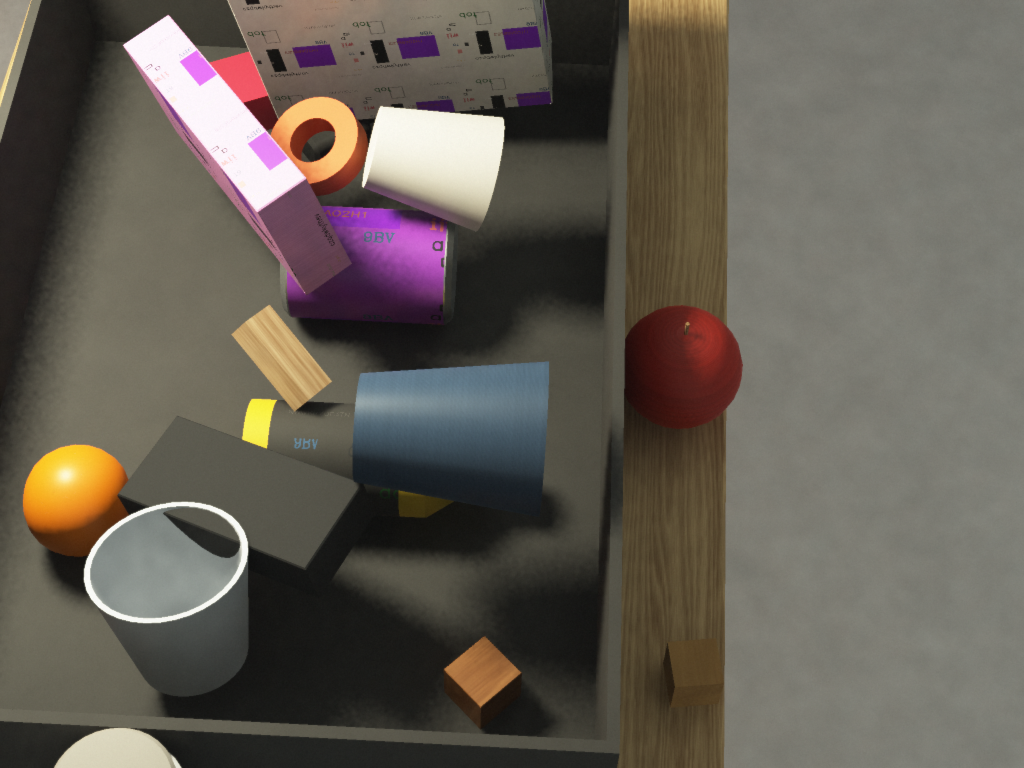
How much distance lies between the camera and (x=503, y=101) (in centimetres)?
119.0

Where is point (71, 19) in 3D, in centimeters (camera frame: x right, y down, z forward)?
(-31.4, -26.0, 122.5)

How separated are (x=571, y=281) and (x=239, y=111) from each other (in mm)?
264

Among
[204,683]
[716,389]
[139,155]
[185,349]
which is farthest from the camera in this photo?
[139,155]

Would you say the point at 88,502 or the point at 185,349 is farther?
the point at 185,349

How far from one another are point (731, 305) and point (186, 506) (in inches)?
47.54

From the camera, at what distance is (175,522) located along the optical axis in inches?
38.09

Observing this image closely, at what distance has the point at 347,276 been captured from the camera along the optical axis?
1.09 metres

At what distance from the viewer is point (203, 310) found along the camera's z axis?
3.782 ft

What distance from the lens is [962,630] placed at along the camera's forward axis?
1.83 meters

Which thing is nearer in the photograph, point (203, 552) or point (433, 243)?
point (203, 552)

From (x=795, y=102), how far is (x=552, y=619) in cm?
138.4

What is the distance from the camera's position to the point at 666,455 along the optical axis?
1099 mm

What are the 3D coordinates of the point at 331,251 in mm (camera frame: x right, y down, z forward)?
(-111, -81, 1053)

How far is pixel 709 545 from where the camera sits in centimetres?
106.2

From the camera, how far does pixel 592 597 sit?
1.04 m

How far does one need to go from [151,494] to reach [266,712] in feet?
0.47
